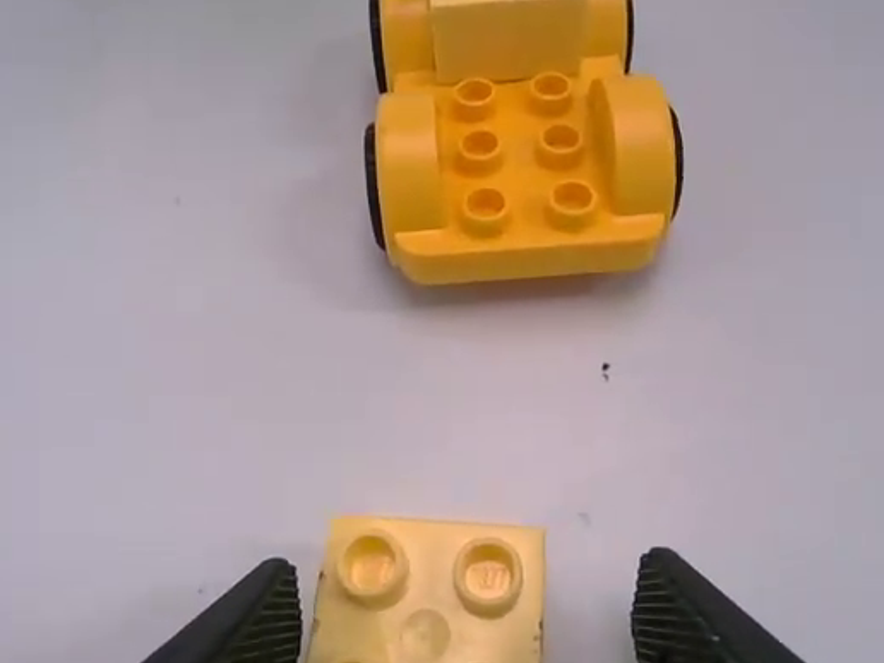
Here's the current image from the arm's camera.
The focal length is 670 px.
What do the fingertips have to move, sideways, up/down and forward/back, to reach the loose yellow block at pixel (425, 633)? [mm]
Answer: 6 millimetres to the left, 1 millimetre down and 7 millimetres back
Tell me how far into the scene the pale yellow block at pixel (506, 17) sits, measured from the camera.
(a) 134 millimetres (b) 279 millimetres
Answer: a
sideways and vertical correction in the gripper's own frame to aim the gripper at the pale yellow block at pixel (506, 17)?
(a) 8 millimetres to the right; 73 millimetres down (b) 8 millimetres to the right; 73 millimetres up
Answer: b
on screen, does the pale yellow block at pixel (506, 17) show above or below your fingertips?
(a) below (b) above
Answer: b
